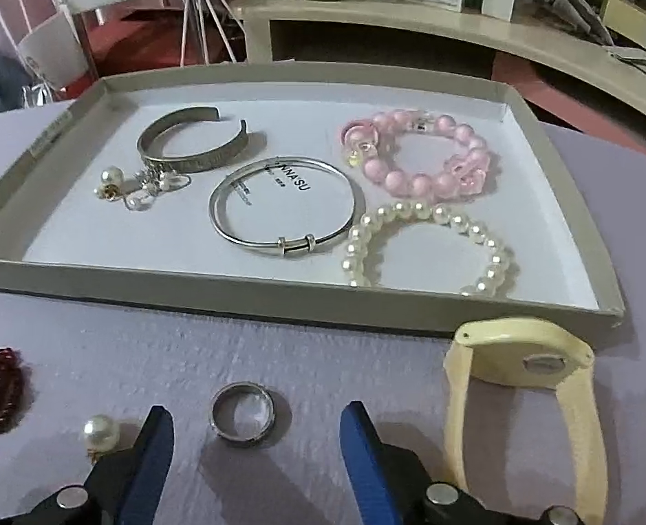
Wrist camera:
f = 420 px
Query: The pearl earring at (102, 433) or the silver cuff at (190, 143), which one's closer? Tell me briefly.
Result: The pearl earring, by the look of it.
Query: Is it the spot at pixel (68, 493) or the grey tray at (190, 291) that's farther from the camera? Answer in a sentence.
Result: The grey tray at (190, 291) lies farther out.
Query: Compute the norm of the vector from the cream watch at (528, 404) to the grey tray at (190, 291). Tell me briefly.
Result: Straight line: 127 mm.
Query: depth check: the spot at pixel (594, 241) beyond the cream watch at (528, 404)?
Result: yes
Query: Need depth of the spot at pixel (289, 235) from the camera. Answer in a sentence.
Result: It's 185 mm away.
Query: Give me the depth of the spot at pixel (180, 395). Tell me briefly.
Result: Somewhere near 134 mm.
